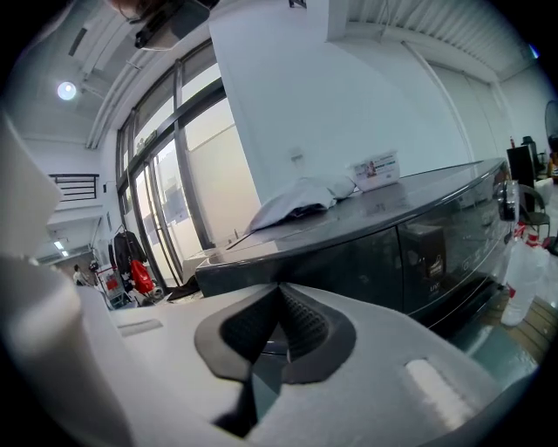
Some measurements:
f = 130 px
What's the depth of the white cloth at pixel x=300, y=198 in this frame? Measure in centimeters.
Roughly 26.4 centimeters
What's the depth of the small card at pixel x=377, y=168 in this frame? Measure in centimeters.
Roughly 29.6 centimeters
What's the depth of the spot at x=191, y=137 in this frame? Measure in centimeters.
Roughly 136.5 centimeters
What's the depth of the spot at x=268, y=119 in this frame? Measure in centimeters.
Roughly 86.2 centimeters
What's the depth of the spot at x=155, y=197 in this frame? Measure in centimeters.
Roughly 155.5 centimeters
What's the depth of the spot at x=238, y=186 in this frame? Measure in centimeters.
Roughly 131.3 centimeters
